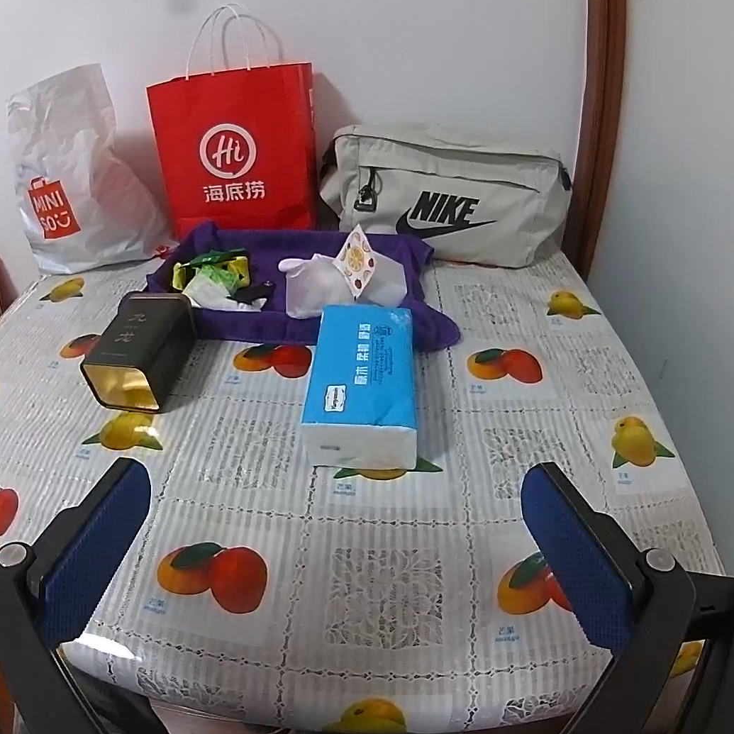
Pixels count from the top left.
Input: In the camera image, is the fruit-print packet up or down from the blue tissue pack?
A: up
B: down
Output: A
Input: Would you say the blue tissue pack is narrower than 0.051 m?
A: Yes
B: No
Output: B
Input: The purple cloth tray at (258, 316) needs to end up where the blue tissue pack at (364, 384) is; how far left/right, up/down and forward/back should it go by the camera's axes?
A: 0.10 m left / 0.06 m down / 0.12 m back
B: 0.10 m left / 0.06 m up / 0.12 m back
C: 0.10 m right / 0.06 m down / 0.12 m back
D: 0.10 m right / 0.06 m up / 0.12 m back
Output: C
